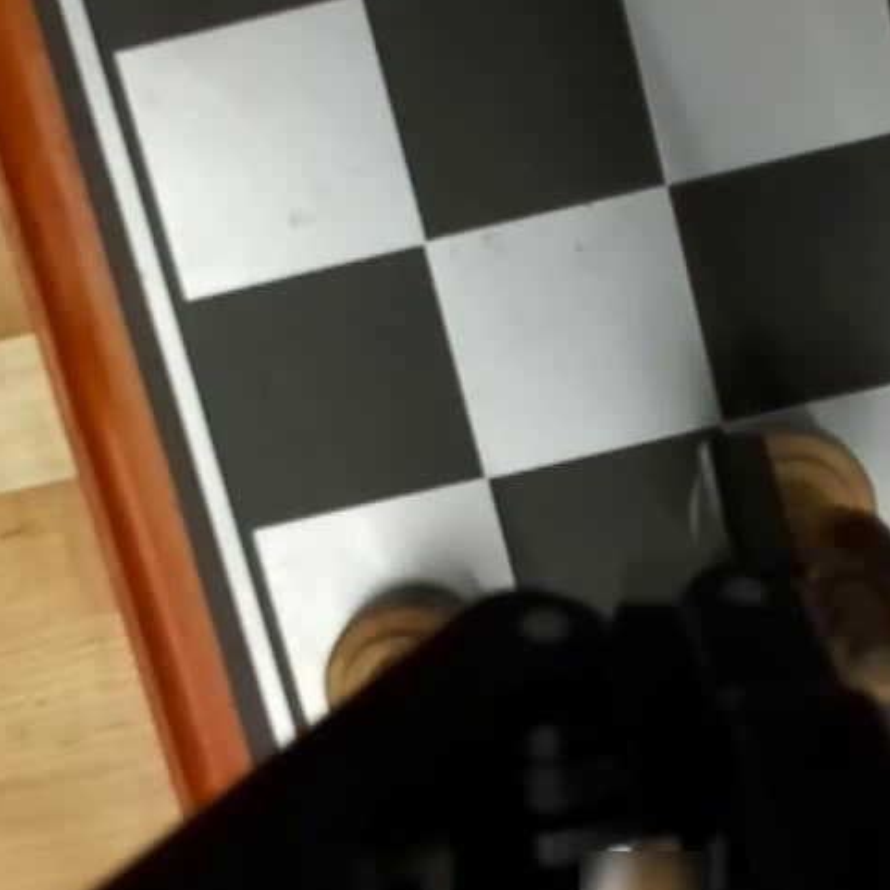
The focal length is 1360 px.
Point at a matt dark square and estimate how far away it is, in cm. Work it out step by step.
Location: (805, 230)
Endpoints: (789, 160), (844, 393)
Size in pixels = √((844 - 789)² + (393 - 160)²) = 239 px
Real size ≈ 3.9 cm
Distance = focal length · real size / size in pixels = 1360 · 3.9 / 239 = 22.2 cm
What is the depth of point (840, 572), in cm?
16.1
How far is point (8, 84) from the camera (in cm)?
22.4
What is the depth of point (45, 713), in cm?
25.6
